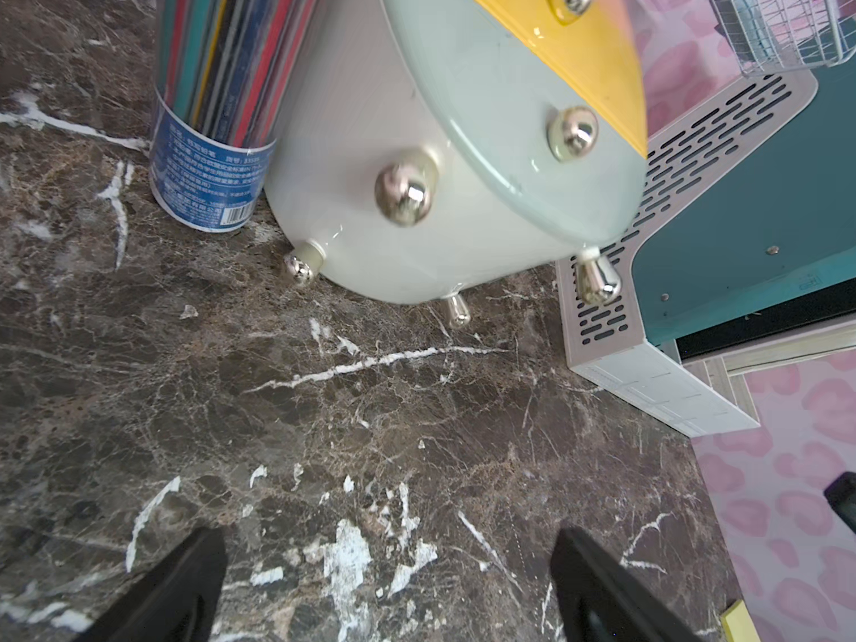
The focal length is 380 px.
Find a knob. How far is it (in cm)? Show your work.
Pixel: (406, 182)
Edge pixels: (379, 209), (437, 170)
Apparent size = sqrt((437 - 379)^2 + (209 - 170)^2) = 70 px
Actual size ≈ 3.0 cm
Distance from the camera = focal length * actual size / apparent size = 380 * 3.0 / 70 = 16.3 cm
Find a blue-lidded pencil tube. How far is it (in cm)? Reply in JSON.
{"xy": [228, 45], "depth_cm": 15.6}
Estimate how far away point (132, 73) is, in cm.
26.7
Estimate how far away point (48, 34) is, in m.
0.243
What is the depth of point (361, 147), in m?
0.194
